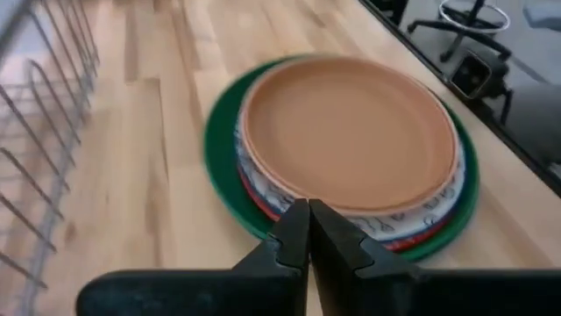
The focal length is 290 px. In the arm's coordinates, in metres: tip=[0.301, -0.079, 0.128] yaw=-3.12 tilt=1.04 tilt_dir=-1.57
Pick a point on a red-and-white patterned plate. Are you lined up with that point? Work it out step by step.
Red-and-white patterned plate: pixel (409, 240)
Going straight down, the gripper lands at: (291, 301)
Offset right in the picture ≈ 0.086 m
Offset up in the picture ≈ 0.032 m
Picture right, in the arm's axes = (cos(yaw), sin(yaw)) = (cos(-3.12), sin(-3.12)) = (-1.000, -0.022)
Picture up, in the arm's axes = (-sin(yaw), cos(yaw)) = (0.022, -1.000)
Move = offset right × picture right + offset up × picture up = 0.086 × (-1.000, -0.022) + 0.032 × (0.022, -1.000) = (-0.085, -0.034) m
New position = tip + move = (0.301, -0.079) + (-0.085, -0.034) = (0.216, -0.113) m
Length of the move = √((-0.085)² + (-0.034)²) = 0.092 m
Lined up (within 0.02 m)? 0.092 ≥ 0.02, so no
